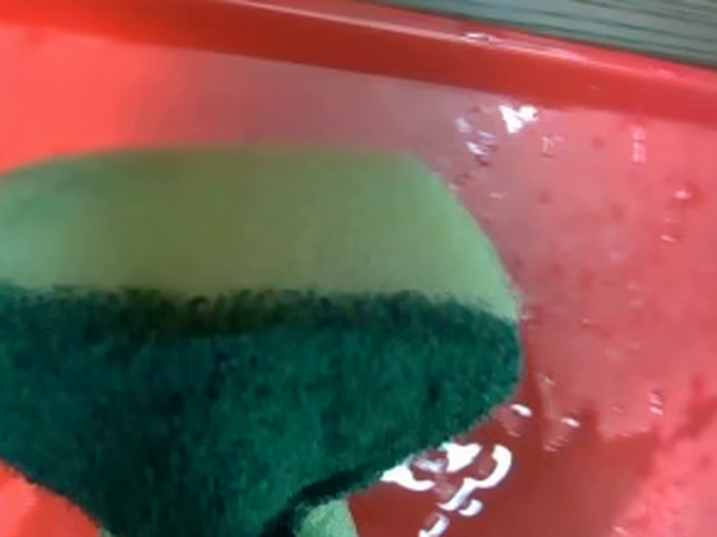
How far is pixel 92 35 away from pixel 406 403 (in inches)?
4.43

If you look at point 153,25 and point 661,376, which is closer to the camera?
point 153,25

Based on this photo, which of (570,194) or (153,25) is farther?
(570,194)

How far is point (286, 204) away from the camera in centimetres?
7.7

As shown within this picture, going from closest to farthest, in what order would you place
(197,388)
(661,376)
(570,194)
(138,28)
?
1. (197,388)
2. (138,28)
3. (570,194)
4. (661,376)

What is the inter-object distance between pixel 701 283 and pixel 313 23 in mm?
176

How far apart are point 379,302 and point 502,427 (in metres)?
0.199

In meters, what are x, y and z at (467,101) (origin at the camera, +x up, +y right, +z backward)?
(0.042, 0.027, -0.208)

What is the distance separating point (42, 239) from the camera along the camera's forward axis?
0.226 feet

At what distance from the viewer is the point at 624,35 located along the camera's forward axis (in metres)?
0.233

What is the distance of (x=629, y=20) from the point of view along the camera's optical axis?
0.762ft

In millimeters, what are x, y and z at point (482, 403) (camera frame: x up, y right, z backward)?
(-13, 12, -80)

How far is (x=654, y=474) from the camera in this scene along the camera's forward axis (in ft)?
1.044

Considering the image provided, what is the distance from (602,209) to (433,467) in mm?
92

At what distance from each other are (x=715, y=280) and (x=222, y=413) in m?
0.258

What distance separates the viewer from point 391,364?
0.074 m

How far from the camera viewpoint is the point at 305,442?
0.242 ft

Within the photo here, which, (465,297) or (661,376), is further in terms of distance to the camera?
(661,376)

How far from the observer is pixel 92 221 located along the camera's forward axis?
0.233ft

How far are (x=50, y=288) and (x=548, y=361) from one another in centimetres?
21.6

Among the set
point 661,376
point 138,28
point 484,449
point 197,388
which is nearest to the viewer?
point 197,388

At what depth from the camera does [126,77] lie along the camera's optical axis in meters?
0.159

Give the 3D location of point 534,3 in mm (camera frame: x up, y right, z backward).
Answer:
(68, 44, -213)
